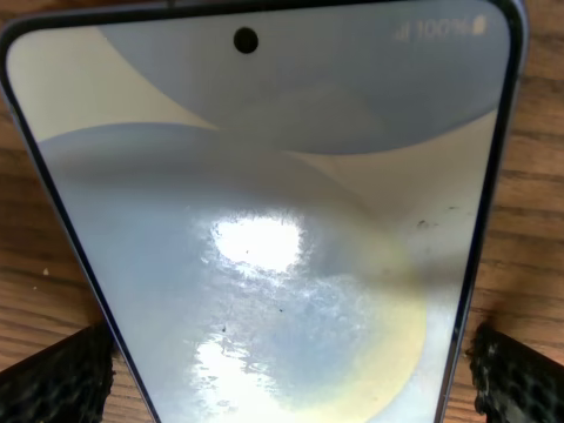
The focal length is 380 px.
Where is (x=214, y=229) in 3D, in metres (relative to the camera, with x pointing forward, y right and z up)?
(0.075, -0.013, -0.004)

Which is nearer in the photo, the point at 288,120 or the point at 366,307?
the point at 288,120

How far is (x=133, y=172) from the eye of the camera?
0.07 m

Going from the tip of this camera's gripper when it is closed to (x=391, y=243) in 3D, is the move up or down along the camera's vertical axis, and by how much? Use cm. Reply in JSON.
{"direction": "up", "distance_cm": 2.7}

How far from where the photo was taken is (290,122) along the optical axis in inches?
2.45

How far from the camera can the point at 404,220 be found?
0.07 metres

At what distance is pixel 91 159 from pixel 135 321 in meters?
0.04

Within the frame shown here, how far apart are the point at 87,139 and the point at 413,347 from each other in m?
0.08

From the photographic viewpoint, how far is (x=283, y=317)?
0.09m

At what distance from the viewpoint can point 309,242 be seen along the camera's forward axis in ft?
0.25

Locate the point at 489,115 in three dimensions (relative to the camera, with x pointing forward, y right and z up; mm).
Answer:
(63, 35, 16)

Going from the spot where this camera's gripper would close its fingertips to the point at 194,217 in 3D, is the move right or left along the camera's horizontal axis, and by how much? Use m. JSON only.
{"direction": "left", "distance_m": 0.019}

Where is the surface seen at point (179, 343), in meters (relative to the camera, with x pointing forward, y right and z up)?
(0.095, -0.025, -0.033)

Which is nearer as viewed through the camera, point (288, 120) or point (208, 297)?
point (288, 120)

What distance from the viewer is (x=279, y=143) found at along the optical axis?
0.210 feet

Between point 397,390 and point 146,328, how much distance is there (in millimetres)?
67

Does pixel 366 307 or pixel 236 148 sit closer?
pixel 236 148

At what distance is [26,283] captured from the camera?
0.290 ft

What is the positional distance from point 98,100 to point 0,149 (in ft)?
0.08

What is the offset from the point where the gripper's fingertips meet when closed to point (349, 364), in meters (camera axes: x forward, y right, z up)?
(0.001, 0.015, -0.005)

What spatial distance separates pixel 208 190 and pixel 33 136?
31 mm

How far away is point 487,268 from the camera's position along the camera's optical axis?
80mm

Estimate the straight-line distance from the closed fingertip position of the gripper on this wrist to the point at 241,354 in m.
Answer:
0.01

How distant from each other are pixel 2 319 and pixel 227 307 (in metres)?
0.06

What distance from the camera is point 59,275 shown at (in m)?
0.09
